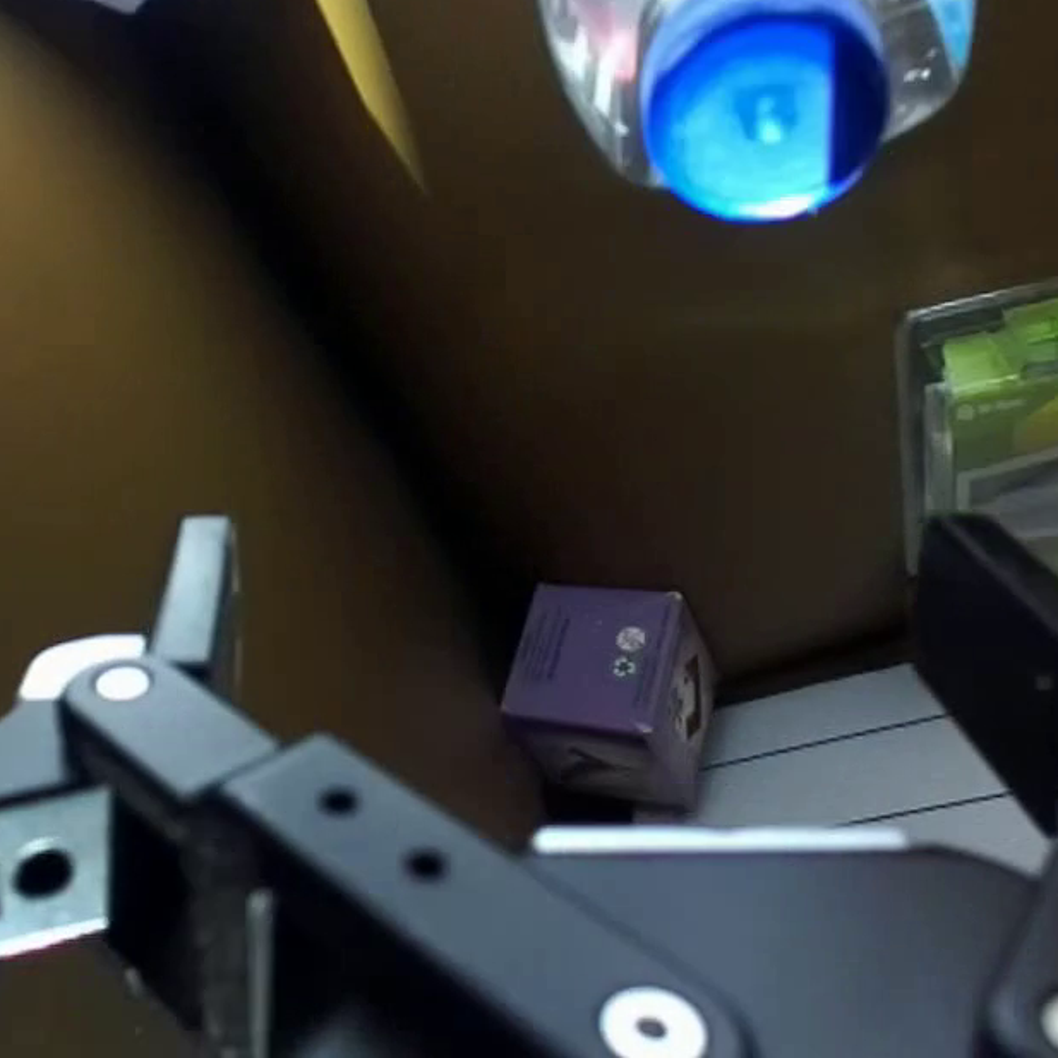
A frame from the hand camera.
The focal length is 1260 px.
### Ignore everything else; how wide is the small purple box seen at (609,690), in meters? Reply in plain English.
For the small purple box seen at (609,690), the width is 0.084 meters.

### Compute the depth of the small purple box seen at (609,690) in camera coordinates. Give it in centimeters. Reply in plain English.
From the lens, the small purple box seen at (609,690) is about 46.6 centimeters away.

